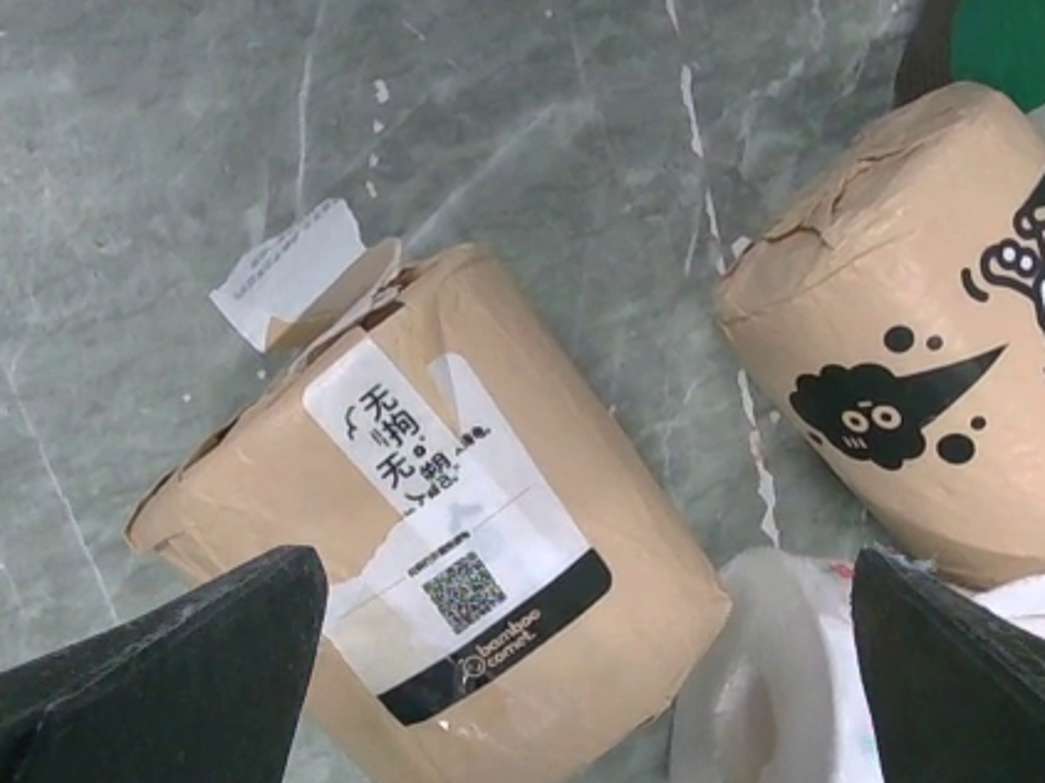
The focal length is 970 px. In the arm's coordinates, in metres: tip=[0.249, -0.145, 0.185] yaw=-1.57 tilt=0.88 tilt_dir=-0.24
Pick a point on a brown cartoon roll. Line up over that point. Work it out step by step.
Brown cartoon roll: at (947, 315)
Where the gripper would land: (540, 525)
Offset right in the picture ≈ 0.105 m
Offset up in the picture ≈ 0.052 m
Picture right, in the arm's axes = (cos(yaw), sin(yaw)) = (cos(-1.57), sin(-1.57)) = (0.001, -1.000)
Picture up, in the arm's axes = (-sin(yaw), cos(yaw)) = (1.000, 0.001)
Move = offset right × picture right + offset up × picture up = 0.105 × (0.001, -1.000) + 0.052 × (1.000, 0.001) = (0.052, -0.105) m
New position = tip + move = (0.249, -0.145) + (0.052, -0.105) = (0.301, -0.250) m
Distance to move = √(0.052² + (-0.105)²) = 0.117 m
Lined up before moving (within 0.02 m)? 0.117 ≥ 0.02, so no
